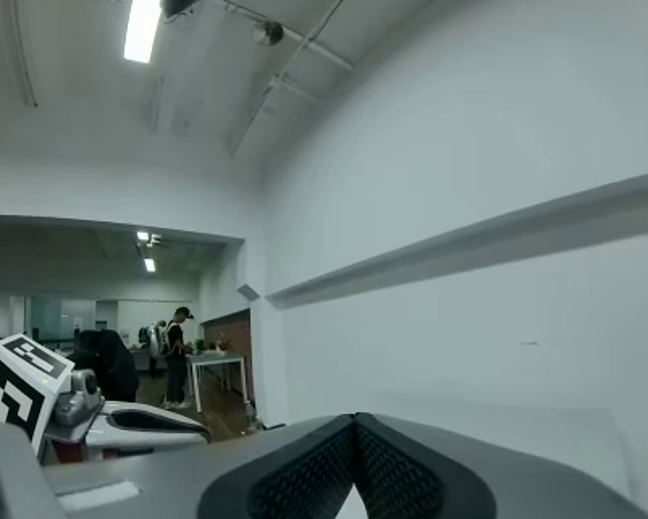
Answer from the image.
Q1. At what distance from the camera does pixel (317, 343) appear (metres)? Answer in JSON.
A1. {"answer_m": 1.948}

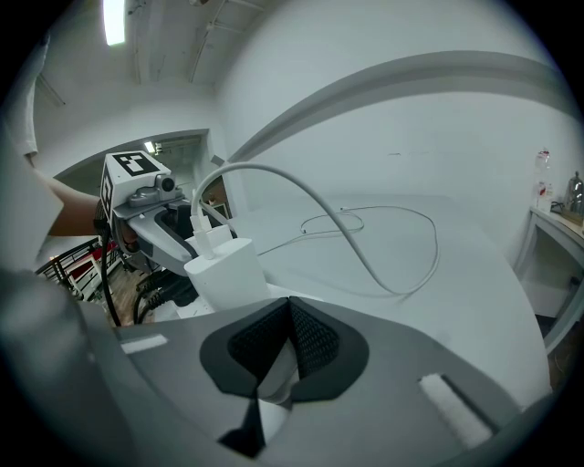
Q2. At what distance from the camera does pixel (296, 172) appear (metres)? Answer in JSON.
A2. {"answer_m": 1.303}

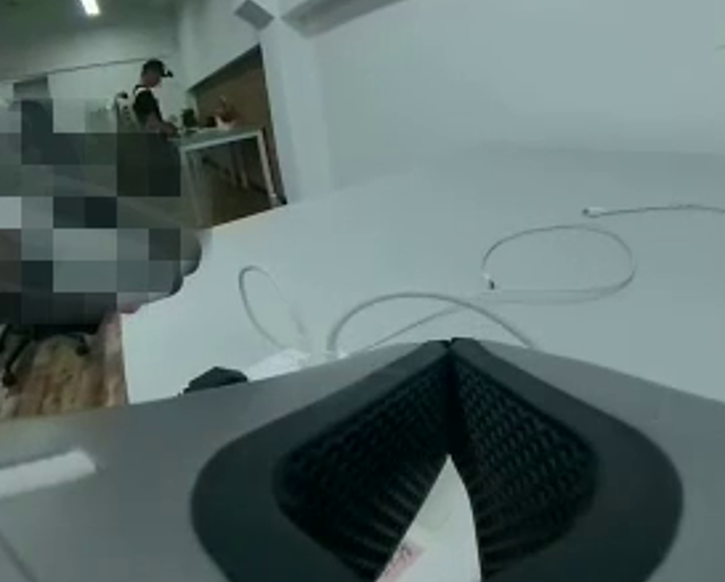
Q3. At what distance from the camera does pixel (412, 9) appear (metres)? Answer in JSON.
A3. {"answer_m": 1.319}

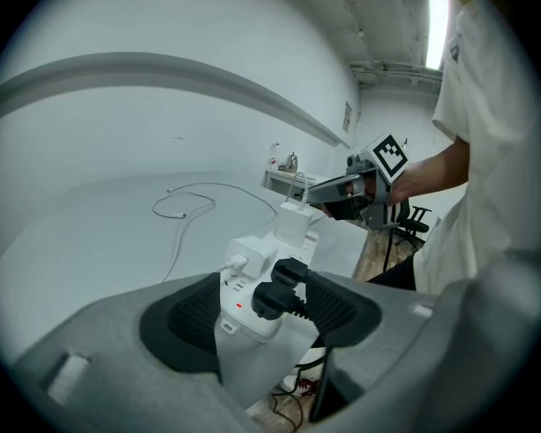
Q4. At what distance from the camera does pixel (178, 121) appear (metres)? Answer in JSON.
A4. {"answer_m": 0.668}

